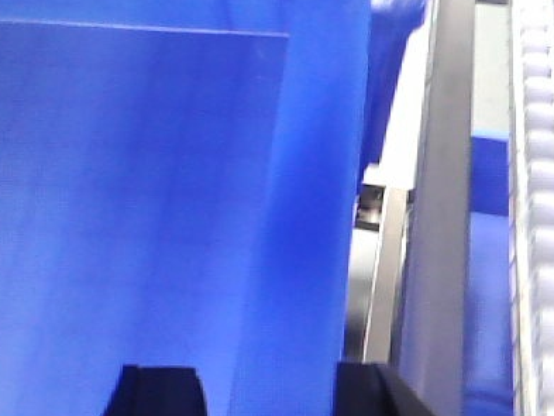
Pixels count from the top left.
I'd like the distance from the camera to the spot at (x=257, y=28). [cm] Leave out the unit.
31.9
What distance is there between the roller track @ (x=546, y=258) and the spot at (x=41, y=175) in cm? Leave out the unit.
33.4
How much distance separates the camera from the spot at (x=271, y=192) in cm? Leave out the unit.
14.4
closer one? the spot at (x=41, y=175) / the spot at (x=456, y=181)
spot at (x=41, y=175)
